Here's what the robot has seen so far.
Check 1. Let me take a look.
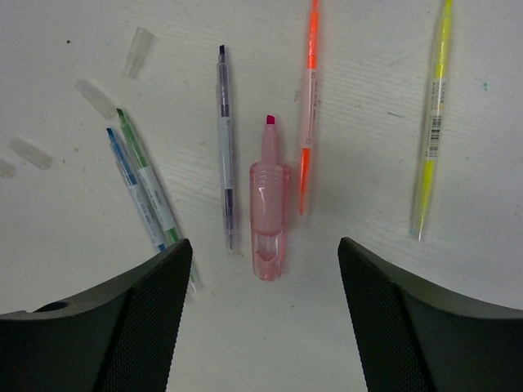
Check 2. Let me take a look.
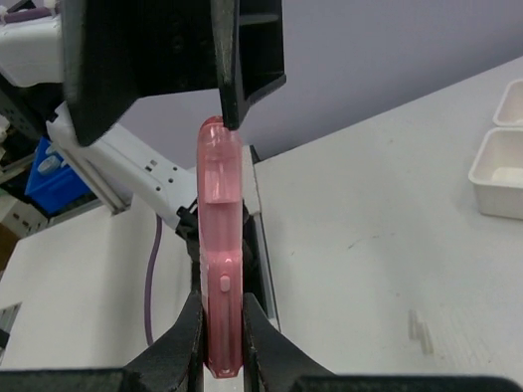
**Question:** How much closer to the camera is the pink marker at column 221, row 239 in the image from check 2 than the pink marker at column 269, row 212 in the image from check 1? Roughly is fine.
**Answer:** 10 centimetres

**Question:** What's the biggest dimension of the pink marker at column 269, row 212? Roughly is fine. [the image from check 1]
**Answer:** 11 centimetres

